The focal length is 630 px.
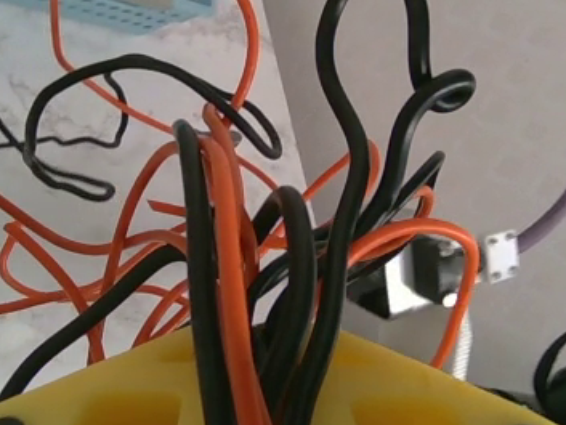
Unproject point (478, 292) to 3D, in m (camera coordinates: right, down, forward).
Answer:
(0.230, 0.093, 0.754)

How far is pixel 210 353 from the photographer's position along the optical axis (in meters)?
0.067

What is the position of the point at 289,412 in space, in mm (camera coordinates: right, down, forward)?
(1, 21, 69)

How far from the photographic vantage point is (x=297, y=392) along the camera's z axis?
70 millimetres

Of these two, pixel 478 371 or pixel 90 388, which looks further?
pixel 478 371

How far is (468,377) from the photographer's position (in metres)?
0.767

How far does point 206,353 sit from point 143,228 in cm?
45.7

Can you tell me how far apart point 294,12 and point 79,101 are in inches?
17.55

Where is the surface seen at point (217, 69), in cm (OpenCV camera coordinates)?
(-7.2, -15.5, 66.8)

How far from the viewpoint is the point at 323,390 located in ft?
0.240

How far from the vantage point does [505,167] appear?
0.729m

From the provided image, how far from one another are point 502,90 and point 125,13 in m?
0.446

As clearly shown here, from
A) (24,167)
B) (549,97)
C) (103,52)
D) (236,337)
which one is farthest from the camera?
(549,97)

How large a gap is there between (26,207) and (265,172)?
325 millimetres

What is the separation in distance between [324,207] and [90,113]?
0.389 m

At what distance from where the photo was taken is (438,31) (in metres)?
0.757

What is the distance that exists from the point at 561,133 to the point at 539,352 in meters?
0.246

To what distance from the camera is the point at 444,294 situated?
248 millimetres

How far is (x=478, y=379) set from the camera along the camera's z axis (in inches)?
30.01

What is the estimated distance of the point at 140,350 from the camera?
82 millimetres

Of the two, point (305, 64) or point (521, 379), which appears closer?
point (521, 379)

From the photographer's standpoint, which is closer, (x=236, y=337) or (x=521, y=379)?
(x=236, y=337)

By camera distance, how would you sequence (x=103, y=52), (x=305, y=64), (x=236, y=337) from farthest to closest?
(x=305, y=64)
(x=103, y=52)
(x=236, y=337)
